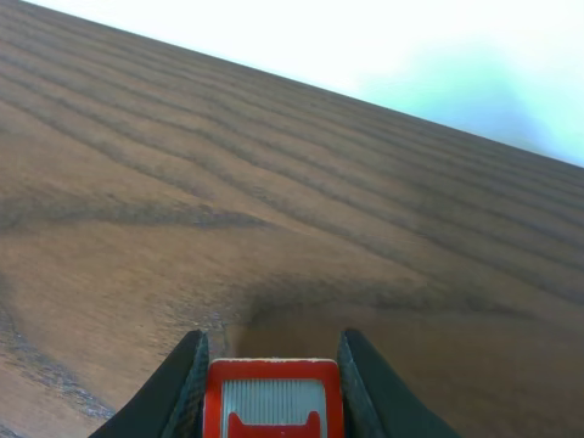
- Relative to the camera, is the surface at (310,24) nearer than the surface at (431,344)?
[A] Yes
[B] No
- [B]
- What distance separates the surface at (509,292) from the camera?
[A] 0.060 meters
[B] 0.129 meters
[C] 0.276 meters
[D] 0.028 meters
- [B]
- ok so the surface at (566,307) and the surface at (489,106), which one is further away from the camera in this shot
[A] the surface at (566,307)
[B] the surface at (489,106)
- [B]
